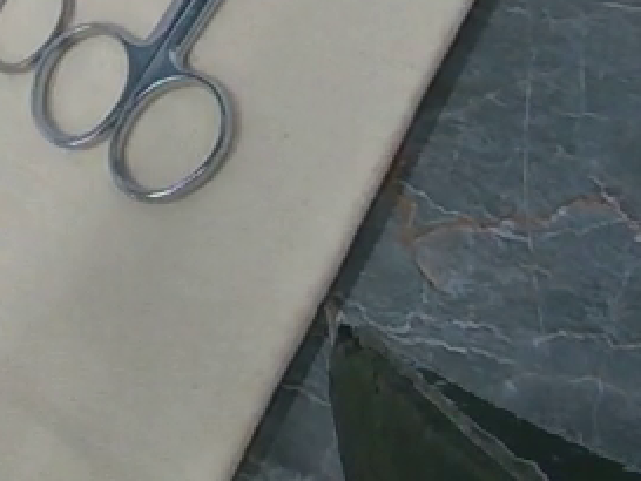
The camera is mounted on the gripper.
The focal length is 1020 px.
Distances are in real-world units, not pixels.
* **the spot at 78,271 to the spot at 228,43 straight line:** 62 mm
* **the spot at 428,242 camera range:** 212 mm
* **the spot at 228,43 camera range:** 230 mm
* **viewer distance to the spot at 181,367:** 216 mm
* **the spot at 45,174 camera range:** 234 mm
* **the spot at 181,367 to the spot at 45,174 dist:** 58 mm
